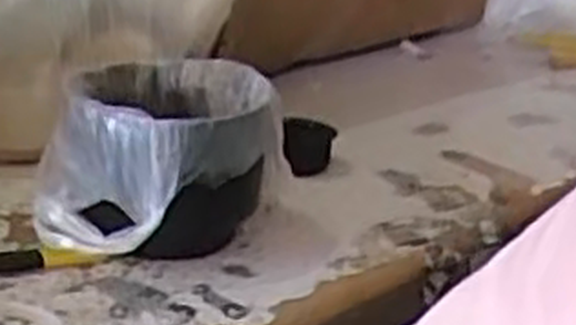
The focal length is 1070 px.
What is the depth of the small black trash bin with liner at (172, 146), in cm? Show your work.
Edge pixels: (42, 155), (278, 155)
Physical size ≈ 17.0 cm
Apparent size = 278 - 42 = 236 px
Distance = focal length × physical size / apparent size = 1070 × 17.0 / 236 = 77.1 cm
